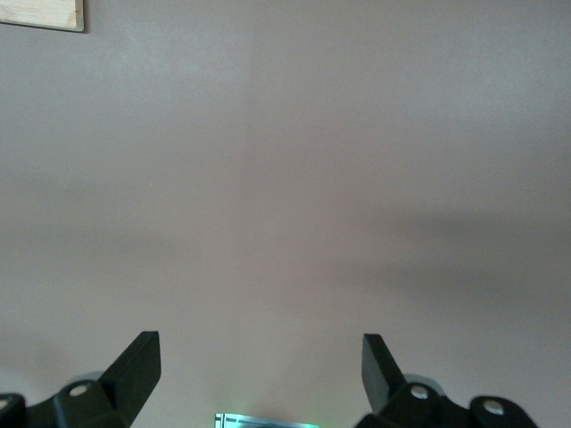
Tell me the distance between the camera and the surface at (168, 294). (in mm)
About 579 mm
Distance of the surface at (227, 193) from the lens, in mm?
About 528 mm
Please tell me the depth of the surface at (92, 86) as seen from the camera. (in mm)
About 496 mm
